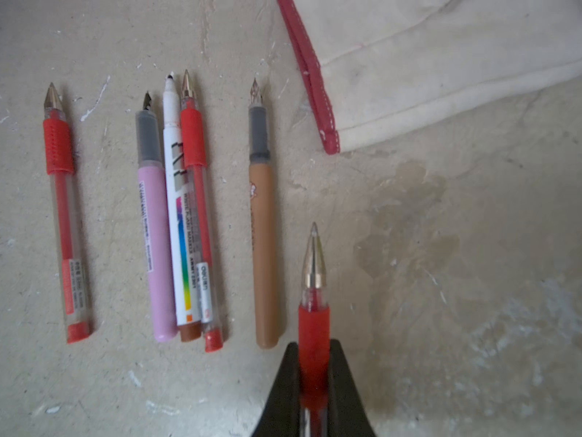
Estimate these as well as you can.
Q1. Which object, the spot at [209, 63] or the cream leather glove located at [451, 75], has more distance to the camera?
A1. The spot at [209, 63]

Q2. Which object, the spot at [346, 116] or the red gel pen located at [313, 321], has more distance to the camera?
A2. The spot at [346, 116]

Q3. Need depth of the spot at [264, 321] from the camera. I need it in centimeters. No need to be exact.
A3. About 11 cm

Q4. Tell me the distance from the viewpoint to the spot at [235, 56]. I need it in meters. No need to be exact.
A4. About 0.14 m

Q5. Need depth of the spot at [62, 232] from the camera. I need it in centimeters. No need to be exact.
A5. About 14 cm

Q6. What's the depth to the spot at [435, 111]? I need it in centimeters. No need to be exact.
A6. About 11 cm

